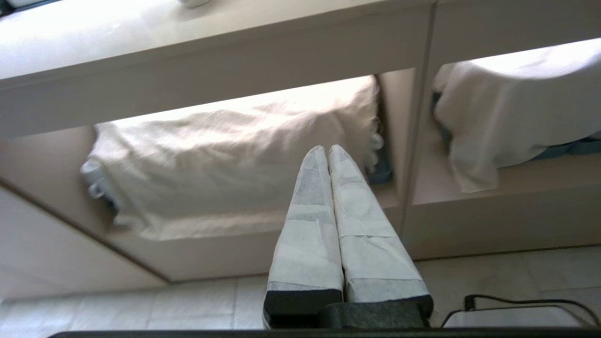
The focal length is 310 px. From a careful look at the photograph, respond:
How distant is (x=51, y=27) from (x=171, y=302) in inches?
36.92

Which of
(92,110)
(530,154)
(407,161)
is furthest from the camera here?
(530,154)

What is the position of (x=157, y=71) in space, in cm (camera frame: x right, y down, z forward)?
(-19.6, -13.8, 41.6)

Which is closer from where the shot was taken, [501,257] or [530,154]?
[530,154]

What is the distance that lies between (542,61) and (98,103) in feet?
2.606

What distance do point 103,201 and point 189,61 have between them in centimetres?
63.8

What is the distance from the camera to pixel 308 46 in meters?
0.395

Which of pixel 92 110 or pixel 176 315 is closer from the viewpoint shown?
pixel 92 110

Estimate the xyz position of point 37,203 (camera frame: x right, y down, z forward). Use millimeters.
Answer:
(-589, 71, 676)

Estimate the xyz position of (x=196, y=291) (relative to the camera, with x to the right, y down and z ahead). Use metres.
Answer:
(-0.385, 0.437, 1.113)

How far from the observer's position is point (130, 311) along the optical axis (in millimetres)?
1124

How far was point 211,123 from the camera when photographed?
744 millimetres

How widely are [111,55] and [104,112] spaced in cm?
11.5

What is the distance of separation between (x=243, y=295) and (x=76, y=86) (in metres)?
0.861

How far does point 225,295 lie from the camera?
3.564 feet

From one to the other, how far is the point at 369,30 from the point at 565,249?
105.2cm

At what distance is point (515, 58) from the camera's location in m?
0.602

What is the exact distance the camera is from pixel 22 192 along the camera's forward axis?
2.112 feet

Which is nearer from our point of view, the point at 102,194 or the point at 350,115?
the point at 350,115

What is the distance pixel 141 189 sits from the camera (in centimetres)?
79.2

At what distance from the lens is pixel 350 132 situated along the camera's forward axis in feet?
2.221

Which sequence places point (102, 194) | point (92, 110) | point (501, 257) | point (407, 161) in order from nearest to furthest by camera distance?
1. point (92, 110)
2. point (407, 161)
3. point (102, 194)
4. point (501, 257)

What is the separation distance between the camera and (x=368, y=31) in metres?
0.382
